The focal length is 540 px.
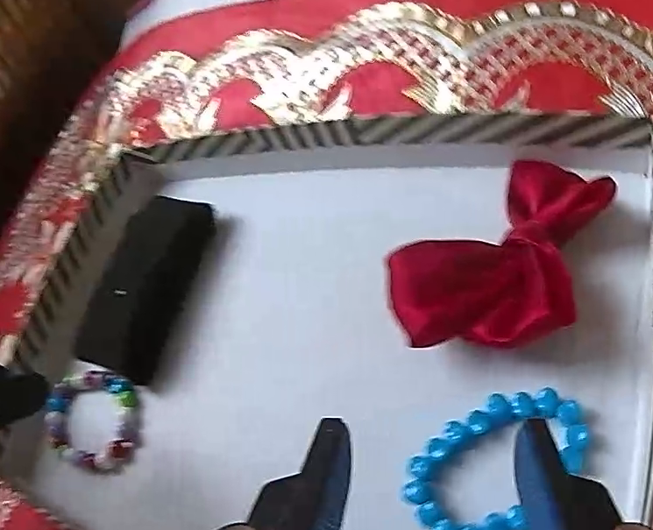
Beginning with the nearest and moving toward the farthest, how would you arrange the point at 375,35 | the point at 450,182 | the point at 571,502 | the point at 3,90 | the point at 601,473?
1. the point at 571,502
2. the point at 601,473
3. the point at 450,182
4. the point at 375,35
5. the point at 3,90

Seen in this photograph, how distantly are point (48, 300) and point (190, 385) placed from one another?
128 mm

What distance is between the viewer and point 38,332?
1.007ft

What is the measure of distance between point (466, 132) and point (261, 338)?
140 mm

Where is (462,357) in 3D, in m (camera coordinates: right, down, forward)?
(0.055, 0.038, 0.212)

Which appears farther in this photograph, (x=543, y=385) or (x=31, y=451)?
(x=31, y=451)

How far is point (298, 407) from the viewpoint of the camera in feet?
0.759

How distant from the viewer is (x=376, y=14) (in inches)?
12.74

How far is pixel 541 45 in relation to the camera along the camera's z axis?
26.8 cm

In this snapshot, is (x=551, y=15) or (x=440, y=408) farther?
(x=551, y=15)

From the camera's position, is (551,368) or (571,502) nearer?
(571,502)

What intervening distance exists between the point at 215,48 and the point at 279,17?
59 mm

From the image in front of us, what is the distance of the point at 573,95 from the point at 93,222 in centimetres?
30.7

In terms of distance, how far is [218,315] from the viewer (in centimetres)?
28.2

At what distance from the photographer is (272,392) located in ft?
0.792

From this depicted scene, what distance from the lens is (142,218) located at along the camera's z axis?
31.2 centimetres

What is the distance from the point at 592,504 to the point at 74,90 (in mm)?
756

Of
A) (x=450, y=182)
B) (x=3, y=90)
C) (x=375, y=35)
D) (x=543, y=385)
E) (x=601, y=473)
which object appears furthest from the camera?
(x=3, y=90)

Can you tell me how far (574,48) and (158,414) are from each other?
297 mm

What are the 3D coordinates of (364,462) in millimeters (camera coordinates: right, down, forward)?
(13, 78, 205)

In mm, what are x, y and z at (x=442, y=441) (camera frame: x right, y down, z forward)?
(42, 65, 190)

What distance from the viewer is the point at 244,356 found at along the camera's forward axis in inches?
10.21

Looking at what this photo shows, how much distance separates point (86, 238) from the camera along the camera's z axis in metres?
0.338
